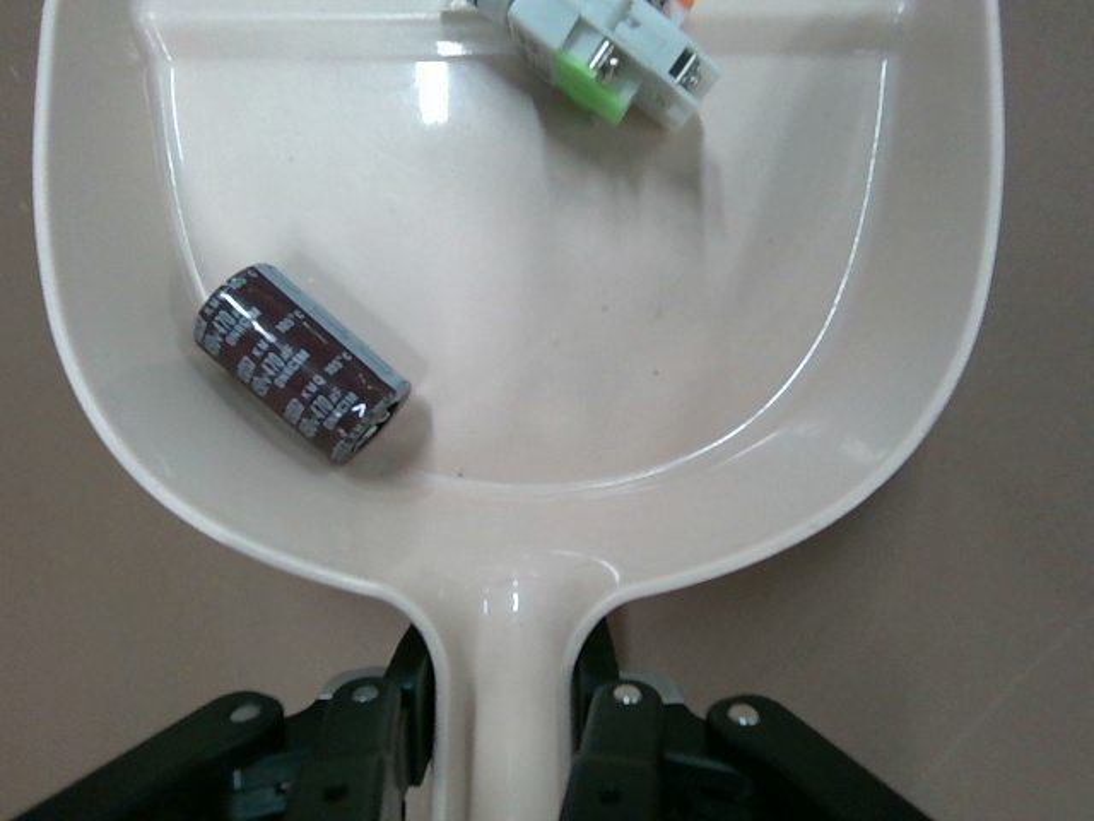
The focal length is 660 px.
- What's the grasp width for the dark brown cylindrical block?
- 3.0 cm
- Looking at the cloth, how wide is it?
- Cloth not visible
